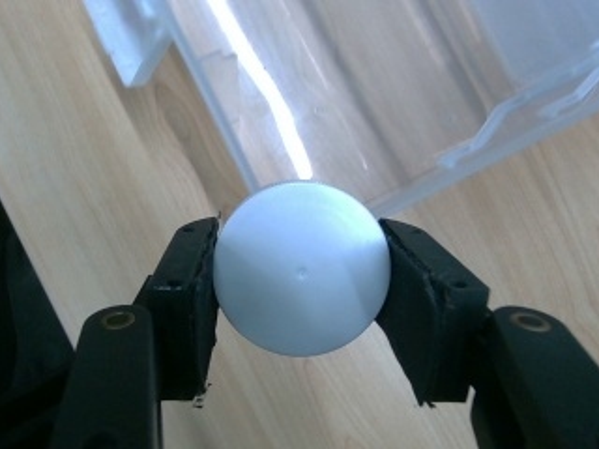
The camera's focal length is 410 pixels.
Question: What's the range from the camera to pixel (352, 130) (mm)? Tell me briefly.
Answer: The z-distance from the camera to pixel (352, 130) is 290 mm.

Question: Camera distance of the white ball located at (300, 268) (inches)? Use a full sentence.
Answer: Seen from the camera, the white ball located at (300, 268) lies at a depth of 3.4 in.

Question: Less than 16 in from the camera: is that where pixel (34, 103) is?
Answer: Yes

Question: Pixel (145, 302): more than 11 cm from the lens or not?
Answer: No

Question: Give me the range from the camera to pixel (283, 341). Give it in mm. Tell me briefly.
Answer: The camera sees pixel (283, 341) at a depth of 88 mm.

